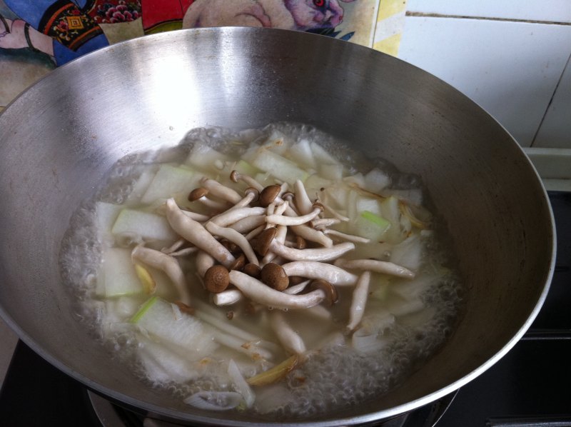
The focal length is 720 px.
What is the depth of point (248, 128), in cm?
54.7
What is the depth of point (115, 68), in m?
0.484
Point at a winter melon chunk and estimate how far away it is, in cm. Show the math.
Pixel: (175, 328)
Endpoints: (140, 308), (213, 350)
Span in pixels = √((213 − 140)² + (350 − 308)²) = 84 px
True span ≈ 4.9 cm
Depth = focal length × true span ÷ span in pixels = 720 × 4.9 ÷ 84 = 42.0 cm
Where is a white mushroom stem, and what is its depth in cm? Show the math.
Pixel: (273, 294)
Endpoints: (230, 282), (317, 304)
Span in pixels = √((317 − 230)² + (304 − 282)²) = 90 px
True span ≈ 5.2 cm
Depth = focal length × true span ÷ span in pixels = 720 × 5.2 ÷ 90 = 41.6 cm
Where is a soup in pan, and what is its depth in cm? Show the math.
Pixel: (263, 272)
Endpoints: (63, 249), (460, 292)
Span in pixels = √((460 − 63)² + (292 − 249)²) = 399 px
True span ≈ 24.4 cm
Depth = focal length × true span ÷ span in pixels = 720 × 24.4 ÷ 399 = 44.0 cm
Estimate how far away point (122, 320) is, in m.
0.425
